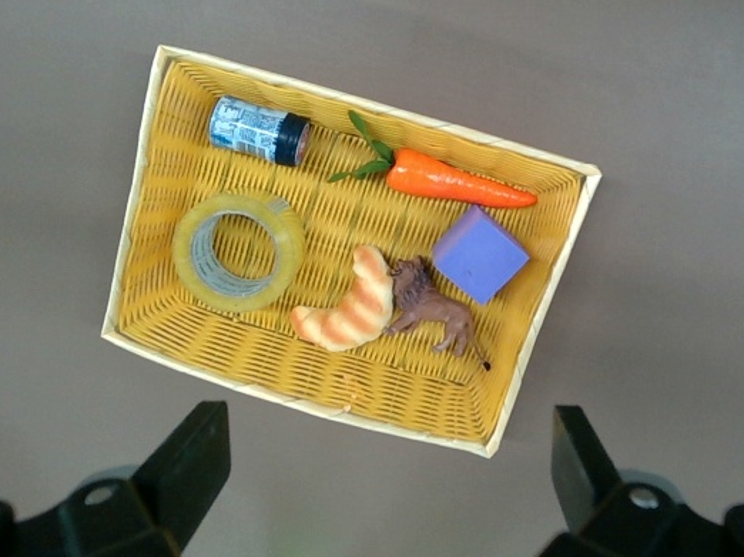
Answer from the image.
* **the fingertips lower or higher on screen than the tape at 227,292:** lower
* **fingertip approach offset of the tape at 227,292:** 35.3 centimetres
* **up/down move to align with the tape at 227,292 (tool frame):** down by 5.2 centimetres
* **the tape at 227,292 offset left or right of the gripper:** left by 17.9 centimetres
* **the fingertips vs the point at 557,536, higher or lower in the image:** higher
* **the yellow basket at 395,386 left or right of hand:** left
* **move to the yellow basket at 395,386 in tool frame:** left by 2.3 centimetres, then down by 15.7 centimetres, then forward by 37.9 centimetres
